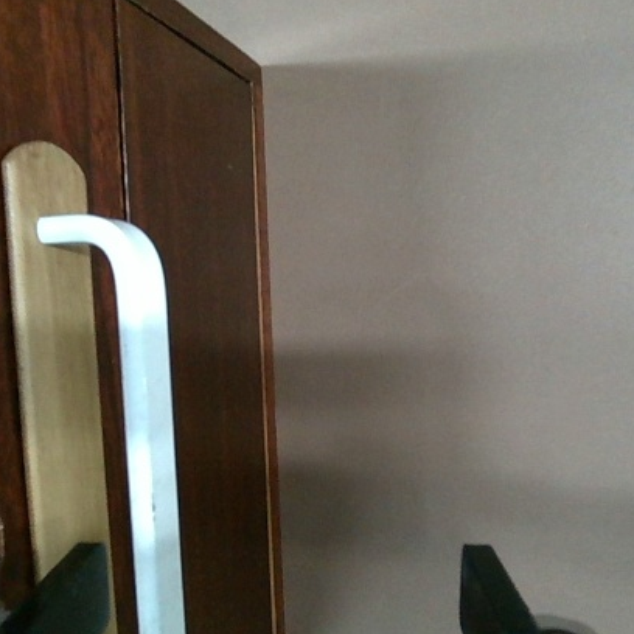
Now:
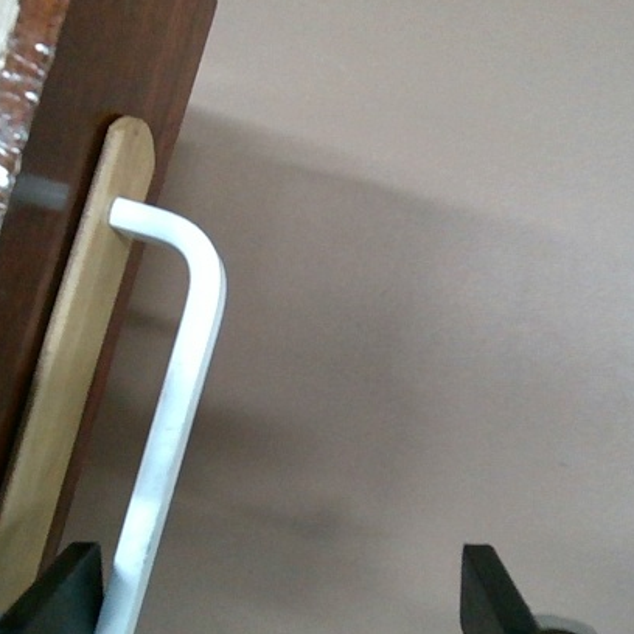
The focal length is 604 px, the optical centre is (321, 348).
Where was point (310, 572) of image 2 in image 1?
[627, 503]
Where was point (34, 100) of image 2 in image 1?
moved
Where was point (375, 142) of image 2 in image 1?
[578, 22]
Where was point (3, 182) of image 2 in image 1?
moved
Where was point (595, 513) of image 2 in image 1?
out of view
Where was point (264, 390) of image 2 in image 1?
[527, 330]
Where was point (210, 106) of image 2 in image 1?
[383, 55]
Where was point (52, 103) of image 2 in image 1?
moved
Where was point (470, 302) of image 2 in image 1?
out of view
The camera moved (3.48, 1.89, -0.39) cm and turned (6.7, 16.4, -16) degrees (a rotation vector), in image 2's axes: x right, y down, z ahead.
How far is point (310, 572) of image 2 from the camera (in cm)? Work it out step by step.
In image 1: (627, 503)
Lens distortion: small
Corrected for the turn = (627, 503) rotated by (-6.7, -16.4, 16) degrees = (383, 616)
Shift in x = 383 − 310 = 73 px
Pixels from centre = 383 − 321 = 62 px
Depth = (focal length × move right − pixels from centre × move ahead) ÷ shift = (604 × 3.48 − 62 × (-0.39)) ÷ 73 = (2101.92 − (-24.18)) ÷ 73 = 2126.1 ÷ 73 = 29.1 cm
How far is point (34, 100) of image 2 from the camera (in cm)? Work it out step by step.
In image 1: it moved, so can't triangulate
Depth by eye ≈ 11.6 cm
